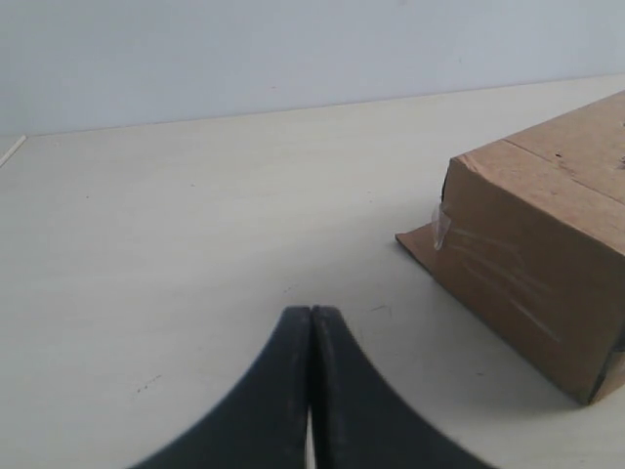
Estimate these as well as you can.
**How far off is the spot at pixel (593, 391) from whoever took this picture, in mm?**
~256 mm

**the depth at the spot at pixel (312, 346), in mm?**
~95 mm

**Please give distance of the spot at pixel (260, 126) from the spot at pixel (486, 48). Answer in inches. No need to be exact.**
~12 in

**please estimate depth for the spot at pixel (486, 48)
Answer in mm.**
~636 mm

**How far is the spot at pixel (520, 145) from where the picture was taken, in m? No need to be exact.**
~0.31 m

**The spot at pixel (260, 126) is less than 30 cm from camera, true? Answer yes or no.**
No

